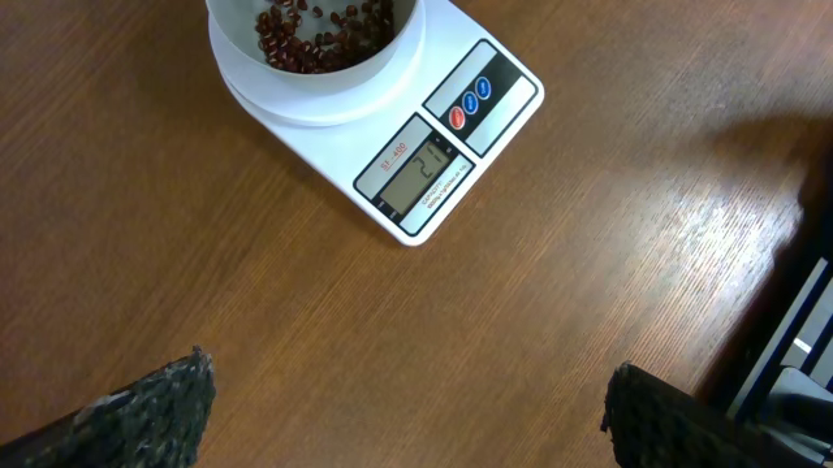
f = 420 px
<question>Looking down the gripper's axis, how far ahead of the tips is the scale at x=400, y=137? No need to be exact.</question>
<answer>22 centimetres.</answer>
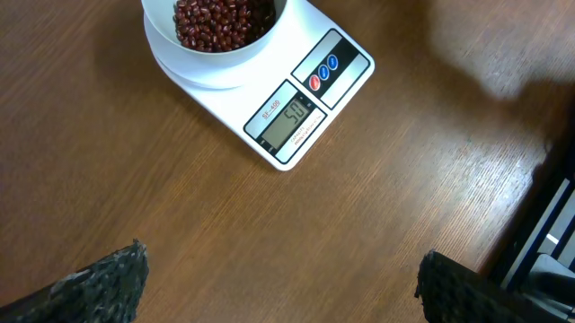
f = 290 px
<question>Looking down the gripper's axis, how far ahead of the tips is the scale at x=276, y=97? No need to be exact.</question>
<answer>22 centimetres.</answer>
